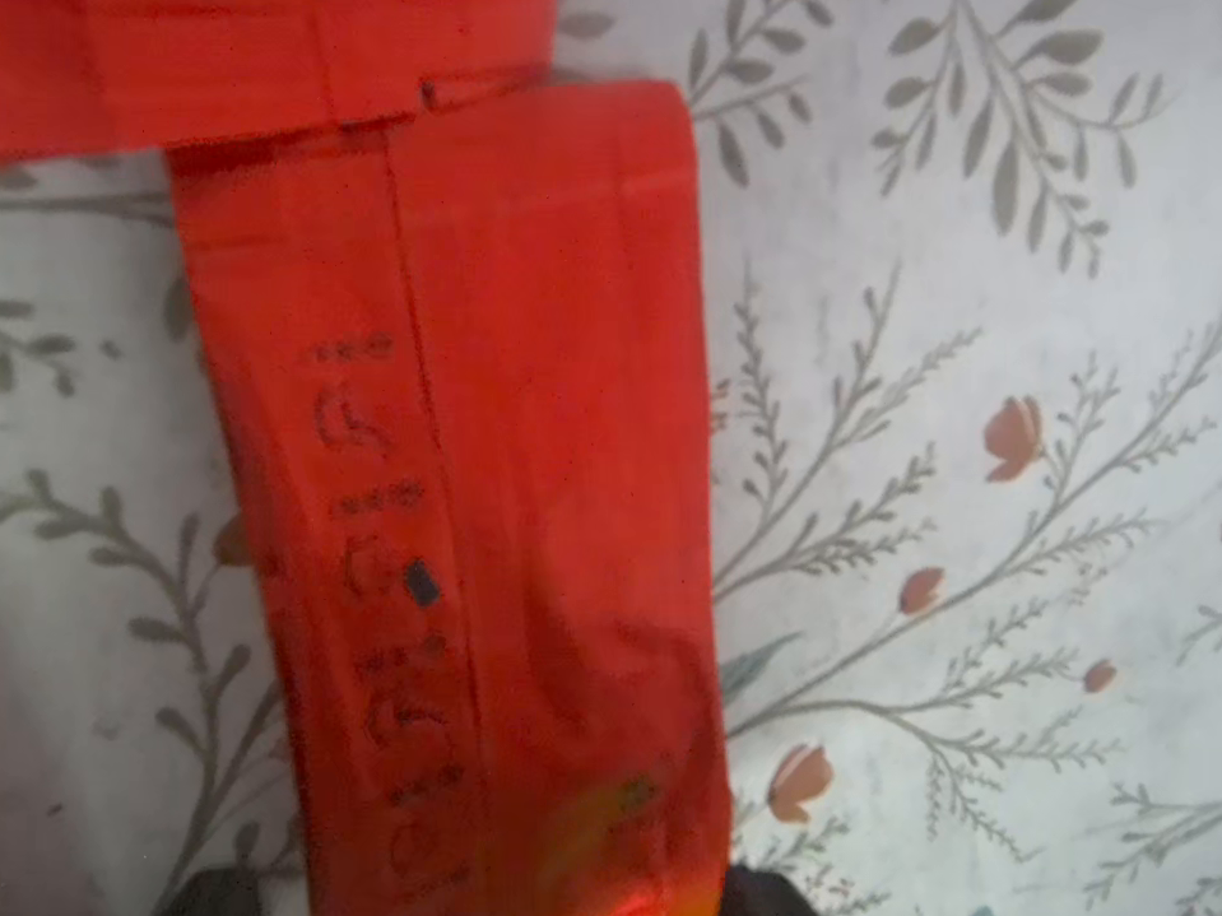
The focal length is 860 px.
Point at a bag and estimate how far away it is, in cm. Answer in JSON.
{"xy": [449, 270], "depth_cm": 8.1}
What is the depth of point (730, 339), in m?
0.107
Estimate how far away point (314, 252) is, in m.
0.077
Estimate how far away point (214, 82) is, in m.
0.071
